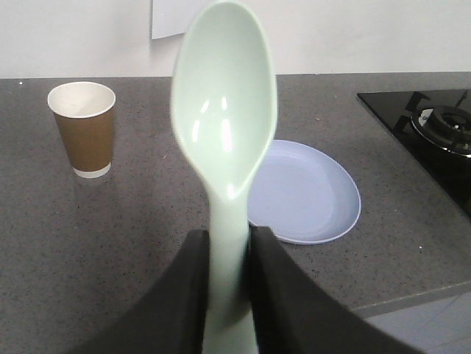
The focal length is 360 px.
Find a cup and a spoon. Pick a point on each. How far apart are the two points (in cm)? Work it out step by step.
Cup: pixel (81, 105), depth ≈ 51.3 cm
Spoon: pixel (224, 105), depth ≈ 13.9 cm
Difference in the image plane ≈ 21.4 cm
Depth difference = 51.3 − 13.9 = 37.4 cm
Straight-line distance = √(difference in the image plane² + depth difference²) = √(21.4² + 37.4²) = 43.1 cm
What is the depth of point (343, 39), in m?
0.898
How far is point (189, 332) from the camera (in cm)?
6.4
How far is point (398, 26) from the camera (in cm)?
91.5
